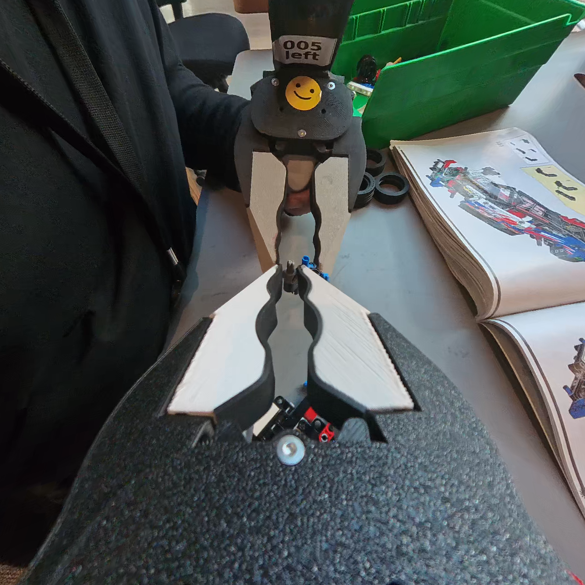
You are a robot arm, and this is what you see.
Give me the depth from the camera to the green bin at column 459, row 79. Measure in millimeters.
The camera is 293 millimeters from the green bin at column 459, row 79.
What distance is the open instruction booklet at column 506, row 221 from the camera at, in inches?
Maybe 9.7 inches.
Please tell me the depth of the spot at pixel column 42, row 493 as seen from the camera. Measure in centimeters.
The spot at pixel column 42, row 493 sits about 23.4 centimeters away.
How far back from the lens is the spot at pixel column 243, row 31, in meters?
Approximately 1.109 meters.
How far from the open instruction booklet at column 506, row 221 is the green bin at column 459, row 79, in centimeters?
They're about 19.0 centimeters apart.
